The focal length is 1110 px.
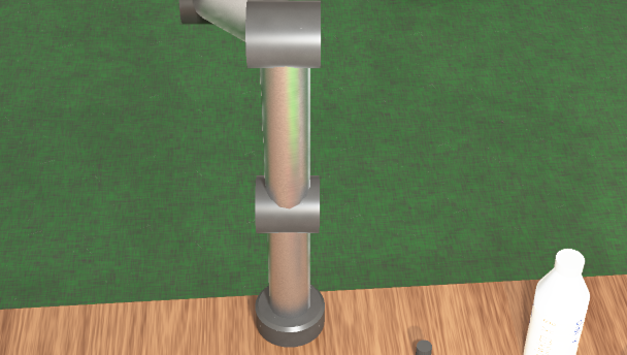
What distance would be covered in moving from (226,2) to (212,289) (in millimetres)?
1431

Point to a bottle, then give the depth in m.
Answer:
(557, 320), 1.191 m

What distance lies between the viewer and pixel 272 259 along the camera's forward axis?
4.052ft

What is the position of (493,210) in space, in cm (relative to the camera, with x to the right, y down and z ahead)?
(44.8, 8.1, 275.1)

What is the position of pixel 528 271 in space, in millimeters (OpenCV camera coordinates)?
(505, 222, 2595)

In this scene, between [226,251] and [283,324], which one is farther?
[226,251]

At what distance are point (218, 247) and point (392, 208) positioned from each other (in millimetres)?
443

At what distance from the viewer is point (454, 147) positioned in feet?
9.615

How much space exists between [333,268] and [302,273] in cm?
136.0

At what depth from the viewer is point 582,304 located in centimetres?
118.4

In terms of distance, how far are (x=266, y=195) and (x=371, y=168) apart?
1.706m

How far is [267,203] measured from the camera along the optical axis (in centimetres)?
117.0

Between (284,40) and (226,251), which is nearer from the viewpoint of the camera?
(284,40)

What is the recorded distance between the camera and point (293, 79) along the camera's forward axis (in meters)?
1.044

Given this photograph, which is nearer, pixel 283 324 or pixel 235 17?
pixel 235 17

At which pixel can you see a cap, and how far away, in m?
(423, 353), 1.264 m

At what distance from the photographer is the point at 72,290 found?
2.554 meters

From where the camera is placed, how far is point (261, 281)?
257.5 centimetres

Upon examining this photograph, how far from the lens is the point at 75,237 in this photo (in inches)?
105.52
